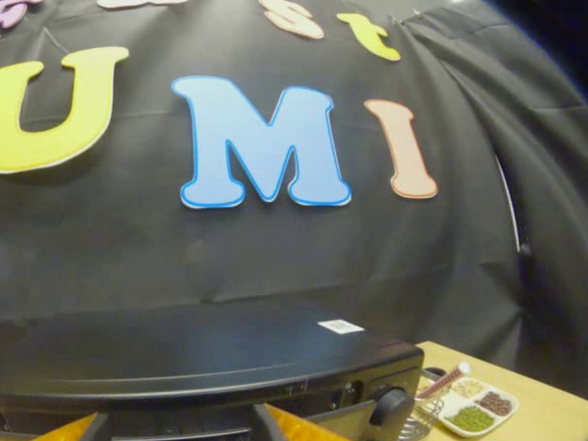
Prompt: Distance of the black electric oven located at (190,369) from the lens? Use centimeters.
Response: It's roughly 18 cm from the lens.

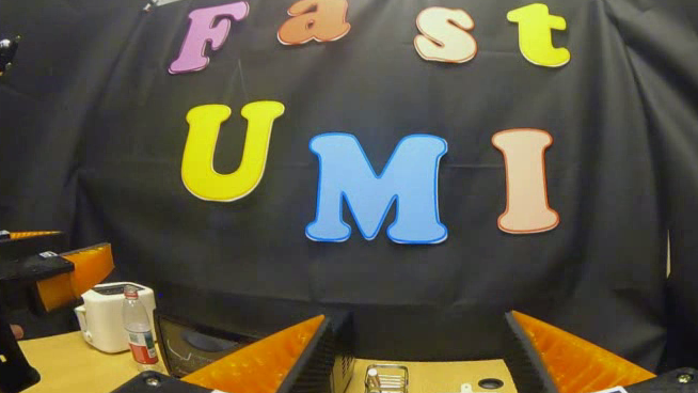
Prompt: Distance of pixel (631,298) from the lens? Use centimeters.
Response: It's roughly 63 cm from the lens.

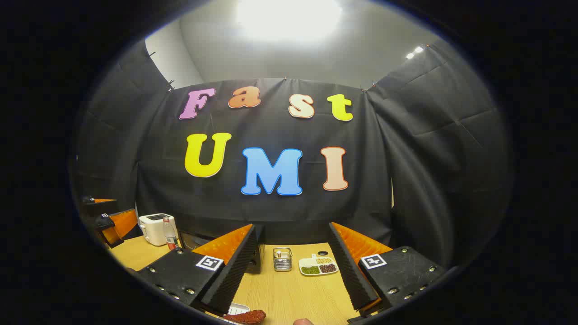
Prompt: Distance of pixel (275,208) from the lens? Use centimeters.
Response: It's roughly 79 cm from the lens.

